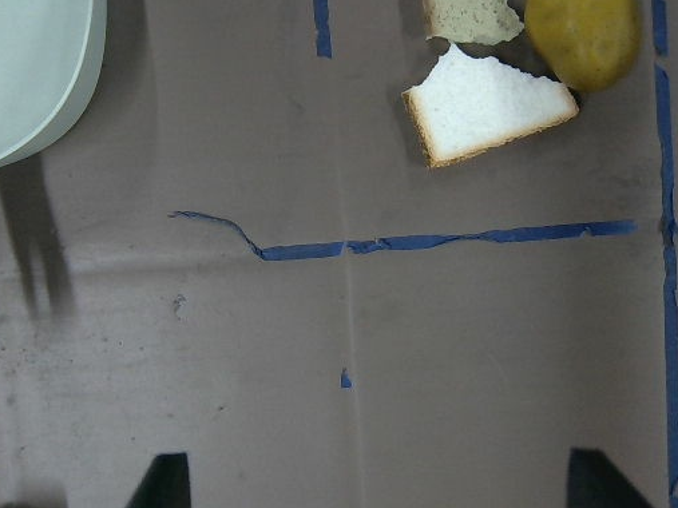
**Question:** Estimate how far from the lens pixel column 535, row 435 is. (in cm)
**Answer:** 46.0 cm

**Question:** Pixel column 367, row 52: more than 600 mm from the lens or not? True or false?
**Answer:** false

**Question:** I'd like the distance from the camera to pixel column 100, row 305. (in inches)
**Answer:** 17.4 in

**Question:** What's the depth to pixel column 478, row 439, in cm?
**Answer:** 45.9 cm

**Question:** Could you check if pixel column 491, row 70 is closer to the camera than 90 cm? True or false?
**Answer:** true

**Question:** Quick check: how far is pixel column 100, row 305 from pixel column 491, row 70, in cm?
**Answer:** 31.8 cm

